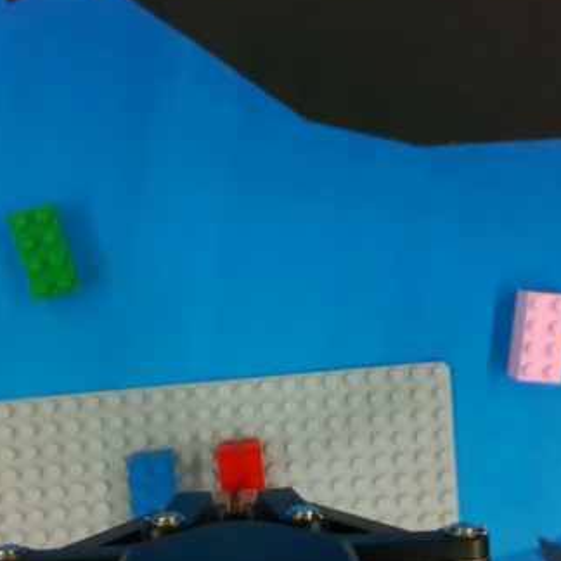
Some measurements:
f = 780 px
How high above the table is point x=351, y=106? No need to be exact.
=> 0 millimeters
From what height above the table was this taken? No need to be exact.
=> 284 millimeters
